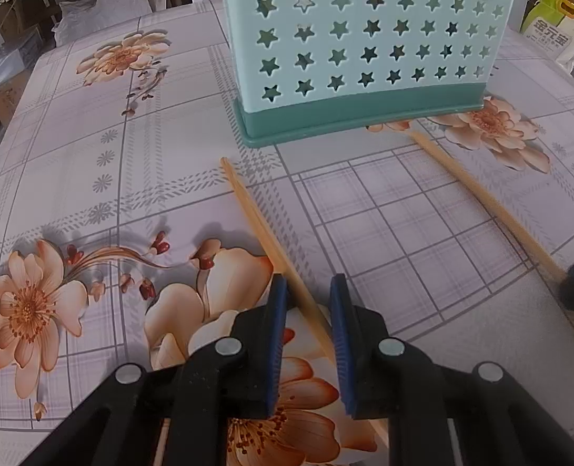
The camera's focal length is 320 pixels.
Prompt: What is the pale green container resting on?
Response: The container is on the surface with the flower and grid pattern.

Prompt: So how much further back is the table near 409,213 than the spot at 420,384, then?
Response: About 3 inches.

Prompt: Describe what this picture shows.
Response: Black gripper fingers reach toward a thin wooden stick on a floral-patterned surface, with another stick and a pale green perforated container nearby.

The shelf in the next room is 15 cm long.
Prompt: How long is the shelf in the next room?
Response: 15 cm

Prompt: What's the camera-distance offset of the spot at 131,134 beyond the spot at 331,391?
Response: About 4 inches.

Prompt: For the spot at 386,8 and the spot at 428,167, whose distance to the camera is larger?
Response: The spot at 428,167.

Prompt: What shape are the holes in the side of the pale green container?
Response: Star-shaped

